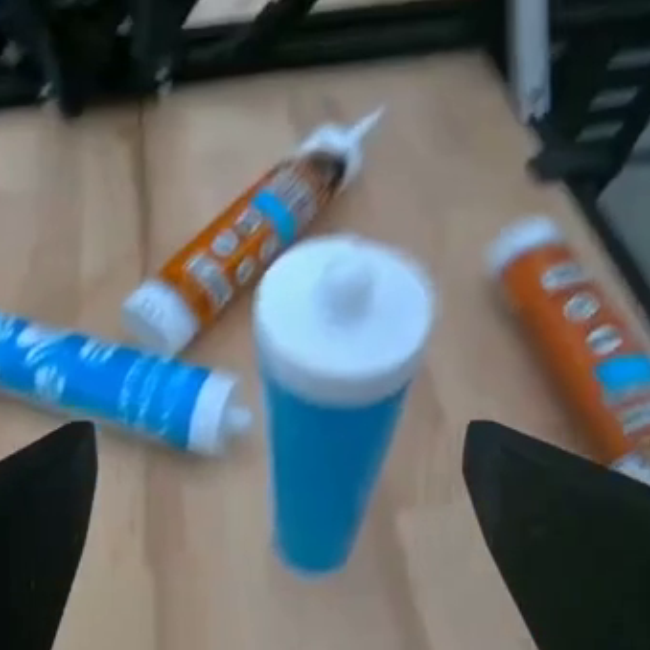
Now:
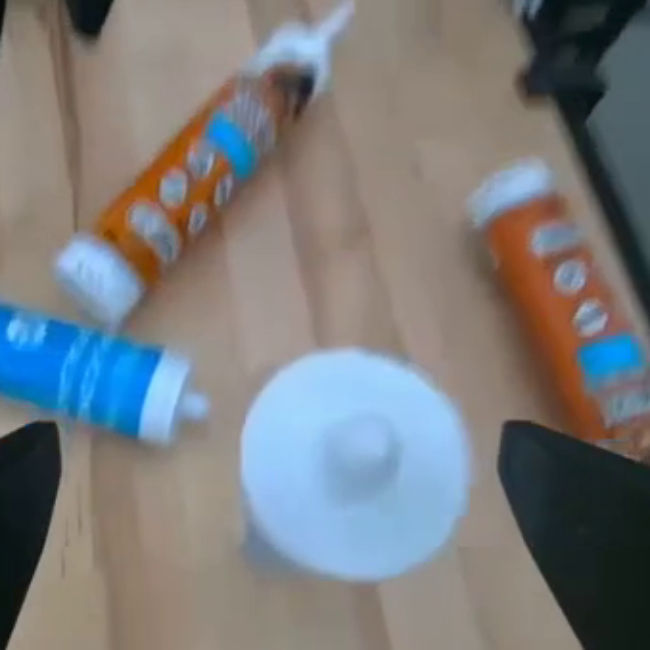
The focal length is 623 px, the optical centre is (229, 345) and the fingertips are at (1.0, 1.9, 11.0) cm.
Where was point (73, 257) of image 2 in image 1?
[139, 297]
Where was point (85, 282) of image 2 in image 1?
[148, 315]
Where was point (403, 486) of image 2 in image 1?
[378, 307]
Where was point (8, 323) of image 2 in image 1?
[82, 346]
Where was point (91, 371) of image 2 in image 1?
[148, 385]
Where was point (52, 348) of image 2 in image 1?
[116, 365]
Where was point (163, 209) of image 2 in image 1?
[216, 258]
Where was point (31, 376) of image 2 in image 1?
[97, 390]
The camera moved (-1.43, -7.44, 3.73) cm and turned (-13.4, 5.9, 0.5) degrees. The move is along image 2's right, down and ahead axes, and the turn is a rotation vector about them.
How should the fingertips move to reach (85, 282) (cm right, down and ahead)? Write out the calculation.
Same point in image 1: (148, 315)
Lens distortion: small
Corrected for the turn = (148, 315) rotated by (13.4, -5.9, -0.5) degrees = (76, 163)
Disparity in y = 163 - 282 = -119 px
Pixels from centre = 163 - 345 = -182 px
Depth = (focal length * move down - pixels from centre * move ahead) / disparity = (623 * (-7.44) - (-182) * 3.73) / (-119) = (-4635.12 - (-678.86)) / (-119) = -3956.26 / (-119) = 33.2 cm
Right of the camera = (x - centre x) * depth / focal length = (85 - 229) * 33.2 / 623 = -7.7 cm
Down from the camera = (y - centre y) * depth / focal length = (282 - 345) * 33.2 / 623 = -3.4 cm
From the fingertips = (right, down, depth) - fingertips = (-7.7, -3.4, 33.2) - (1.0, 1.9, 11.0) = (-8.7, -5.3, 22.2) cm
If I closed now, would that point be between the fingertips? no
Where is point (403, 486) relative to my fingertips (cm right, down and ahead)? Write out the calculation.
Same point in image 1: (378, 307)
Lens distortion: small
Corrected for the turn = (378, 307) rotated by (13.4, -5.9, -0.5) degrees = (315, 157)
Disparity in y = 157 - 486 = -329 px
Pixels from centre = 157 - 345 = -188 px
Depth = (focal length * move down - pixels from centre * move ahead) / disparity = (623 * (-7.44) - (-188) * 3.73) / (-329) = (-4635.12 - (-701.24)) / (-329) = -3933.88 / (-329) = 12.0 cm
Right of the camera = (x - centre x) * depth / focal length = (403 - 229) * 12.0 / 623 = 3.4 cm
Down from the camera = (y - centre y) * depth / focal length = (486 - 345) * 12.0 / 623 = 2.7 cm
From the fingertips = (right, down, depth) - fingertips = (3.4, 2.7, 12.0) - (1.0, 1.9, 11.0) = (2.4, 0.8, 1.0) cm
If I closed now, would that point be between the fingertips? maybe
